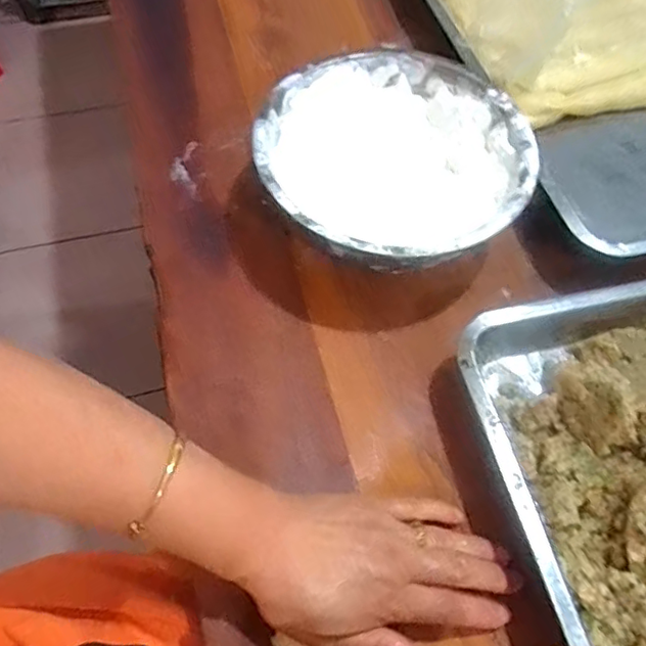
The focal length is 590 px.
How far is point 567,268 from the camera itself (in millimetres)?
521

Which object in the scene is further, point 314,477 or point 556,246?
point 556,246

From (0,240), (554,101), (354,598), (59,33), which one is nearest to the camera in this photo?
(354,598)

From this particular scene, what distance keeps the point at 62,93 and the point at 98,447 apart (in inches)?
58.08

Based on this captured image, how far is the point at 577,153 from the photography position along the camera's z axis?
1.905ft

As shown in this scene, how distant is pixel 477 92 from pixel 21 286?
1.099 m

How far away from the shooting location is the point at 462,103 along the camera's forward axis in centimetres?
53.0

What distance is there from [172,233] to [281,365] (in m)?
0.158

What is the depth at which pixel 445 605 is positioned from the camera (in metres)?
0.365

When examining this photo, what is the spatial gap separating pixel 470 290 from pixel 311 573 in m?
0.271

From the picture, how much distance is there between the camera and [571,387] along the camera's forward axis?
417 mm

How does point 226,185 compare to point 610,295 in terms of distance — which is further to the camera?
point 226,185

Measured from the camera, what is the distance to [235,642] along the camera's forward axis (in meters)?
0.369

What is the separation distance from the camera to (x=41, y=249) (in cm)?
131.8

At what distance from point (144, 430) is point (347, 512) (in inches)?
5.32

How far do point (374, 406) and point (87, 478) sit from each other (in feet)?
0.728

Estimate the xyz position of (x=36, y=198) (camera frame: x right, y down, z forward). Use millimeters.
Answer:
(-647, -280, 1342)

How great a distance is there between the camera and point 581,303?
1.471ft

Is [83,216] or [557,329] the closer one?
[557,329]

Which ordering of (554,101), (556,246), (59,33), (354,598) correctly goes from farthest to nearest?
(59,33) → (554,101) → (556,246) → (354,598)

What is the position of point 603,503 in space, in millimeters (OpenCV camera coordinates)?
(188, 121, 398)

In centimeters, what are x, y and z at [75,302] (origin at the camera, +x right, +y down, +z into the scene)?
(-52.6, -4.4, 126.3)

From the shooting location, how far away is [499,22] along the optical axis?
1.949 ft
